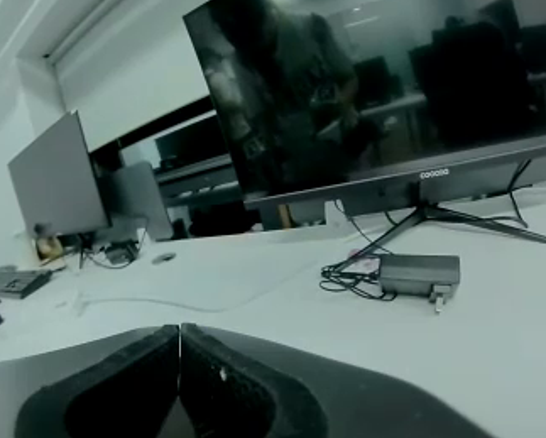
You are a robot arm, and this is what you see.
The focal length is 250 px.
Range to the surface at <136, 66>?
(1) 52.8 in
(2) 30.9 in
2
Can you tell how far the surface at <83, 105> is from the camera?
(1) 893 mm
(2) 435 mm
1
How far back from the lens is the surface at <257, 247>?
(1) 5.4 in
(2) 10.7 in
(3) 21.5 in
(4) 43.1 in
3
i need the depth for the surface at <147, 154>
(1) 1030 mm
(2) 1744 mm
1
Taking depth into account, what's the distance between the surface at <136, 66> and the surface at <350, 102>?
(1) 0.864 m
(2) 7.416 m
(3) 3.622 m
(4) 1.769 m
1
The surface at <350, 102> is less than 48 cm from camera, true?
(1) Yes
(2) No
1
